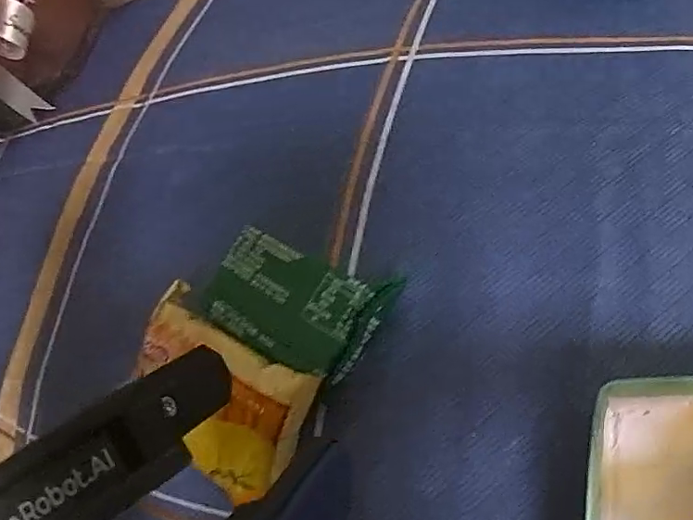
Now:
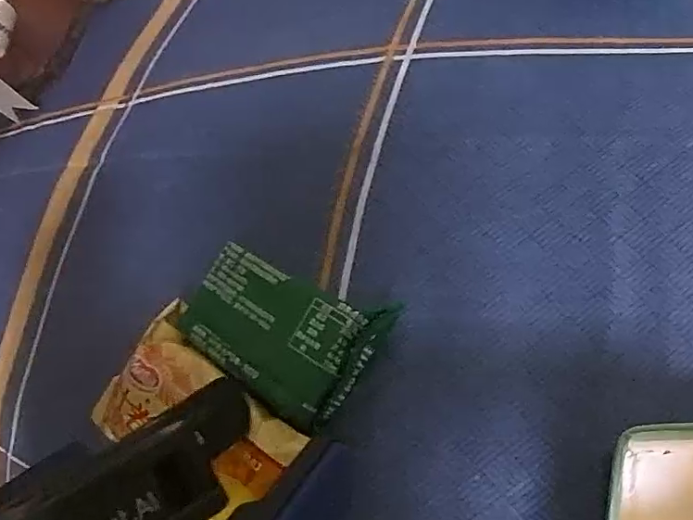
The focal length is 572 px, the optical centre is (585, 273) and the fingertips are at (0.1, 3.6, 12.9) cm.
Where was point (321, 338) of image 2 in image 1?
[331, 309]
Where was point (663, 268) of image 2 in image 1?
[646, 243]
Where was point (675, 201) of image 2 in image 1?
[658, 183]
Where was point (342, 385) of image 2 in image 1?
[350, 352]
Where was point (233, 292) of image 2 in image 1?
[251, 270]
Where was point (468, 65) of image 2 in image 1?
[467, 63]
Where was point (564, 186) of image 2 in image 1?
[556, 171]
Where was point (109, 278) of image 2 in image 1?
[126, 264]
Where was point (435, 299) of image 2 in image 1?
[436, 274]
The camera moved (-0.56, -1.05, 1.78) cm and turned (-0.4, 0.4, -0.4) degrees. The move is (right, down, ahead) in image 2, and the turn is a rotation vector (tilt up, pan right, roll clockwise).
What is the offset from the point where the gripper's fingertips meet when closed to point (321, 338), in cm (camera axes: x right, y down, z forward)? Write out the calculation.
In image 1: (331, 309)
Lens distortion: too large to triangulate
Estimated depth ≈ 16.4 cm
Right of the camera ≈ -8.2 cm
Down from the camera ≈ 2.0 cm
From the fingertips = (right, down, depth) - fingertips = (-8.2, 2.0, 16.4) - (0.1, 3.6, 12.9) = (-8.3, -1.6, 3.5) cm
Would closing now pinch that exact spot? no
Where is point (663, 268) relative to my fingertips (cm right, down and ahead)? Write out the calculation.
In image 1: (646, 243)
Lens distortion: small
Corrected for the turn = (646, 243) rotated by (0.4, -0.4, 0.4) degrees = (642, 239)
Shift in y = 239 - 268 = -29 px
Pixels from centre = 239 - 273 = -34 px
Depth = (focal length × move down - pixels from centre × move ahead) / shift = (572 × (-1.05) - (-34) × 1.78) / (-29) = (-600.6 - (-60.52)) / (-29) = -540.08 / (-29) = 18.6 cm
Right of the camera = (x - centre x) × depth / focal length = (663 - 585) × 18.6 / 572 = 2.5 cm
Down from the camera = (y - centre y) × depth / focal length = (268 - 273) × 18.6 / 572 = -0.2 cm
From the fingertips = (right, down, depth) - fingertips = (2.5, -0.2, 18.6) - (0.1, 3.6, 12.9) = (2.4, -3.8, 5.7) cm
Would closing now pinch that exact spot? no
